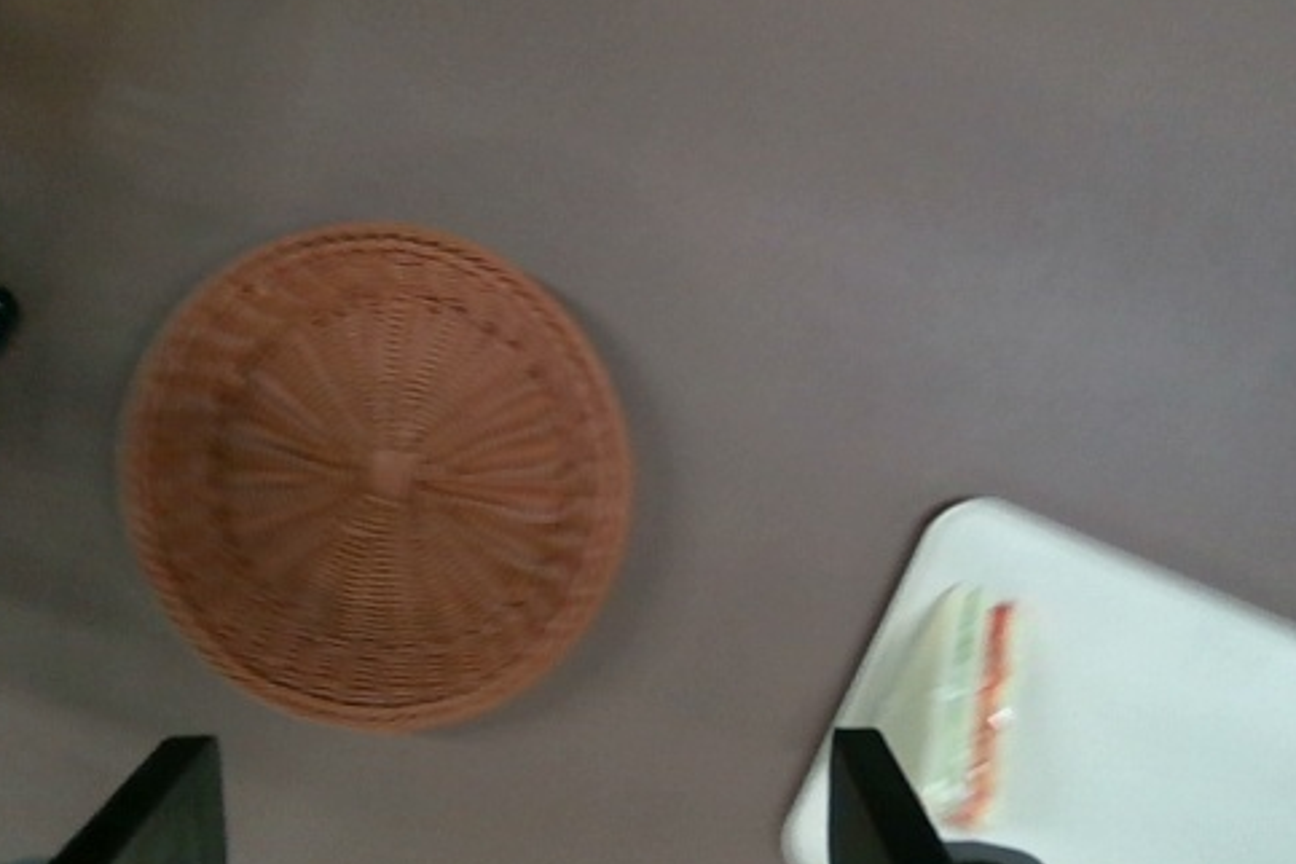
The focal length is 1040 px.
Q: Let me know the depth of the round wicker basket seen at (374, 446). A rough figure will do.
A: 64cm
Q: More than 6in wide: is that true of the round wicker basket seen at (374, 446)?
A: yep
